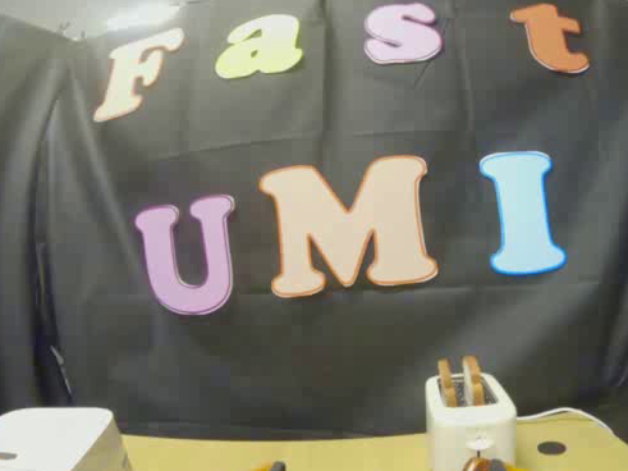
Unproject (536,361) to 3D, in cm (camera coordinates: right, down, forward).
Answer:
(47.6, 29.9, 75.2)

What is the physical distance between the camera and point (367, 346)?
0.858 m

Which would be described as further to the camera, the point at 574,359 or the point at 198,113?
the point at 198,113

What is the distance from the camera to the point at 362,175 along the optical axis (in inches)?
35.88

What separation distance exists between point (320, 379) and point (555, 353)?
0.534m

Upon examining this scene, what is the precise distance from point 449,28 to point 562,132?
1.460 feet

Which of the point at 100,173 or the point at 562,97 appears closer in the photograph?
the point at 562,97

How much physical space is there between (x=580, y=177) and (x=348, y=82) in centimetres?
61.0

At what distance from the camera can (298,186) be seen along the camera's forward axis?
924 millimetres

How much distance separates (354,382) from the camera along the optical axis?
33.58 inches

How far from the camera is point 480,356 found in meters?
0.793

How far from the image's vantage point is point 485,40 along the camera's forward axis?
0.928 metres

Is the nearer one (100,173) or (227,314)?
(227,314)

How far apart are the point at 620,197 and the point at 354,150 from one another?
0.629 metres

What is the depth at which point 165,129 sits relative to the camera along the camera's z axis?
1.024 m

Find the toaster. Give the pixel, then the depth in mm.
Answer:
[471,429], 457 mm

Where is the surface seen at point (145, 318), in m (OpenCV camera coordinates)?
(-0.431, 0.213, 0.955)

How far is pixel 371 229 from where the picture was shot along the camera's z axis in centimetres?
88.9
